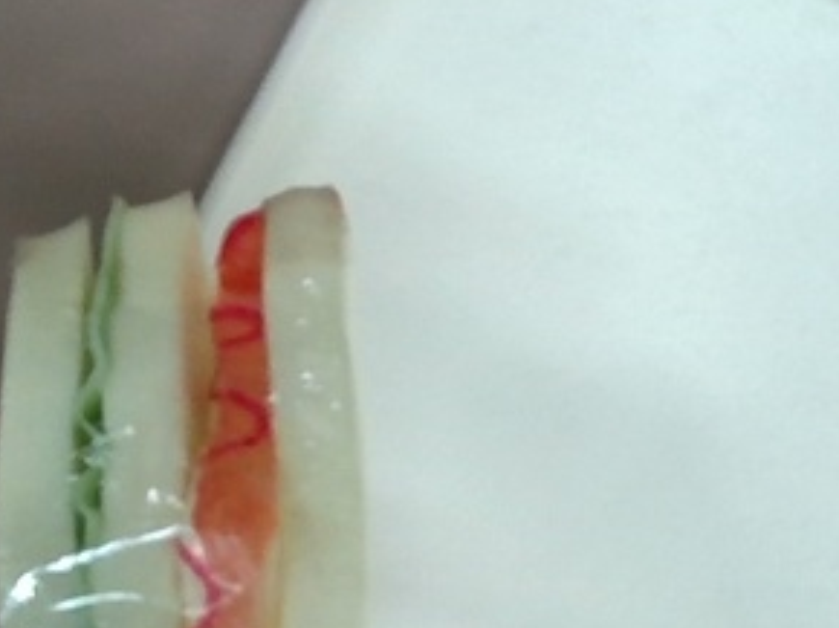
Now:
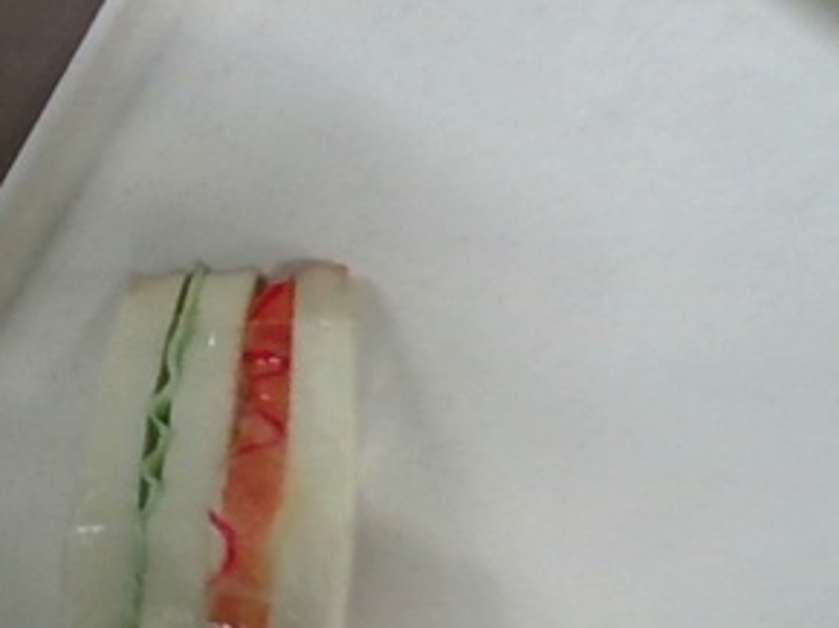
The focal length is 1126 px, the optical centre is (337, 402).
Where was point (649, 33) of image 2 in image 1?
[737, 34]
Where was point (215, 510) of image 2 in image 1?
moved
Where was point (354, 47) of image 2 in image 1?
[492, 63]
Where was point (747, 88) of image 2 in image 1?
[822, 74]
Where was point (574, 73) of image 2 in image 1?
[675, 72]
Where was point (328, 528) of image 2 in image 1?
moved
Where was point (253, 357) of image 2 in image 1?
moved
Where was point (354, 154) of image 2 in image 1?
[495, 150]
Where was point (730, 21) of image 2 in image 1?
[805, 20]
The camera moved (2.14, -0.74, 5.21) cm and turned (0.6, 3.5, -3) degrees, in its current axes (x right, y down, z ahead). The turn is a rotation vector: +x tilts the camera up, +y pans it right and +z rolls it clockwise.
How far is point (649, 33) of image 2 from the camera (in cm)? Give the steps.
In image 1: (737, 34)
Lens distortion: small
Without the rotation = (737, 34) rotated by (-0.6, -3.5, 3) degrees = (678, 73)
Disparity in y = 73 - 33 = 40 px
Pixels from centre = 73 - 402 = -329 px
Depth = (focal length * move down - pixels from centre * move ahead) / disparity = (1126 * (-0.74) - (-329) * 5.21) / 40 = (-833.24 - (-1714.09)) / 40 = 880.85 / 40 = 22.0 cm
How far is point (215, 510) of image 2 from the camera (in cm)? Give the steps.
In image 1: it moved, so can't triangulate
Depth by eye: about 19.1 cm
